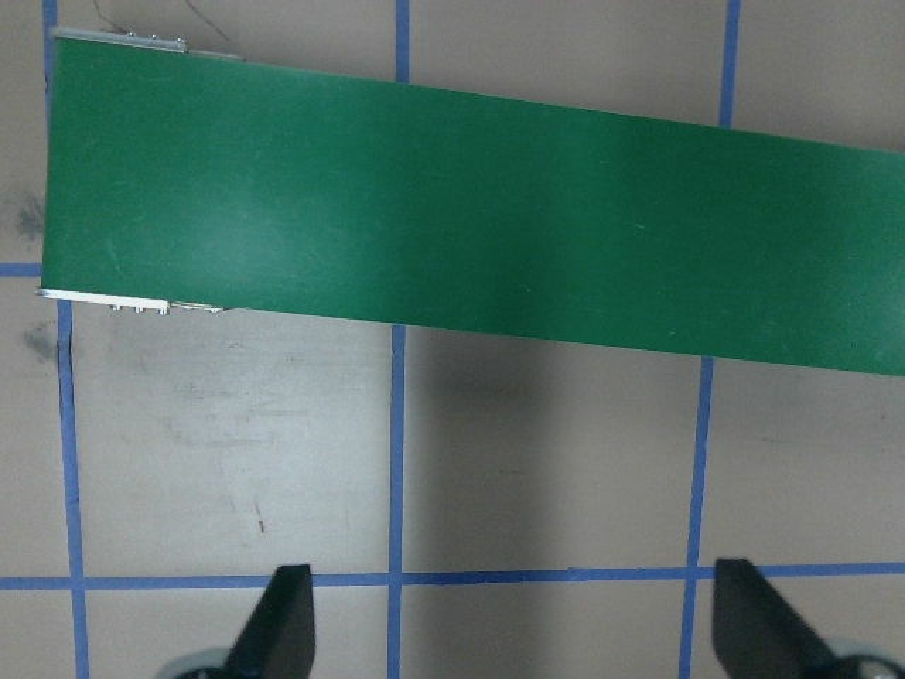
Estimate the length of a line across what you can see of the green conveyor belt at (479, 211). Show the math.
Actual size ~ 14.9 cm
Edges: (467, 330), (492, 98)
Size in pixels = sqrt((492 - 467)**2 + (330 - 98)**2) = 233 px
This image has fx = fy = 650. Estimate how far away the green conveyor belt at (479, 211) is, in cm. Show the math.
Depth = focal length * actual size / size in pixels = 650 * 14.9 / 233 = 41.6 cm
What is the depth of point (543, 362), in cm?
50.4
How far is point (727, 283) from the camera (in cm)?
43.9
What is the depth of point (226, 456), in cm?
49.3
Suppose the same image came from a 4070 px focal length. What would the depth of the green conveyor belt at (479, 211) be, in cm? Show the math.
Depth = focal length * actual size / size in pixels = 4070 * 14.9 / 233 = 260.3 cm
